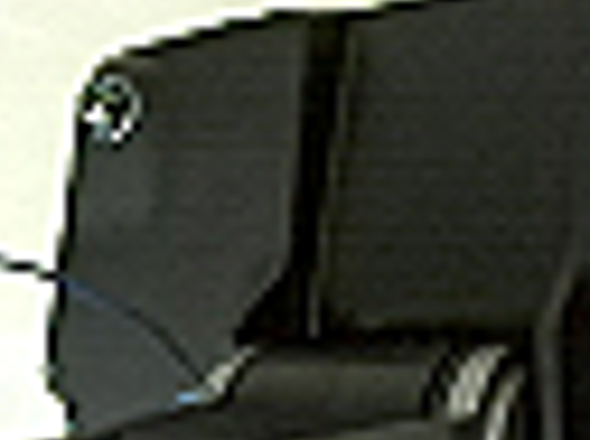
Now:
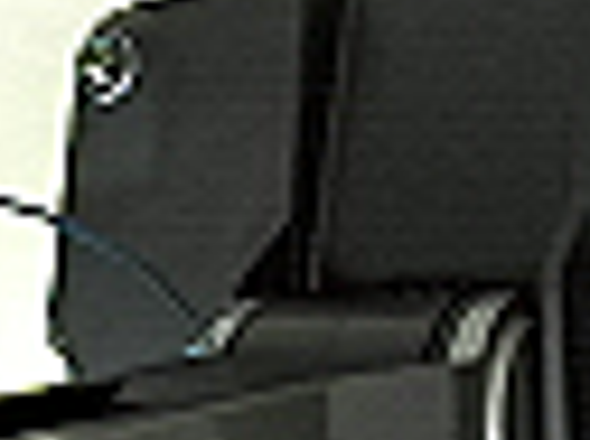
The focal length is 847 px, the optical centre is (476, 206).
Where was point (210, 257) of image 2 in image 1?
[209, 302]
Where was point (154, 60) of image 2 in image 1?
[154, 105]
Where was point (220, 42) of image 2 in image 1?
[222, 87]
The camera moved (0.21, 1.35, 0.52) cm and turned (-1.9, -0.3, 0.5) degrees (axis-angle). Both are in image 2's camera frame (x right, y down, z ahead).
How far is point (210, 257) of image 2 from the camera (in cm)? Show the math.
Same point in image 1: (209, 302)
Lens distortion: small
Without the rotation = (209, 302) rotated by (1.9, 0.3, -0.5) degrees = (215, 276)
Disparity in y = 276 - 257 = 19 px
Pixels from centre = 276 - 206 = 70 px
Depth = (focal length · move down - pixels from centre · move ahead) / disparity = (847 · 1.35 - 70 · 0.52) / 19 = (1143.45 - 36.4) / 19 = 1107.05 / 19 = 58.3 cm
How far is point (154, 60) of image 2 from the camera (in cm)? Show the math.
Same point in image 1: (154, 105)
Lens distortion: small
Without the rotation = (154, 105) rotated by (1.9, 0.3, -0.5) degrees = (157, 79)
Disparity in y = 79 - 60 = 19 px
Pixels from centre = 79 - 206 = -127 px
Depth = (focal length · move down - pixels from centre · move ahead) / disparity = (847 · 1.35 - (-127) · 0.52) / 19 = (1143.45 - (-66.04)) / 19 = 1209.49 / 19 = 63.7 cm
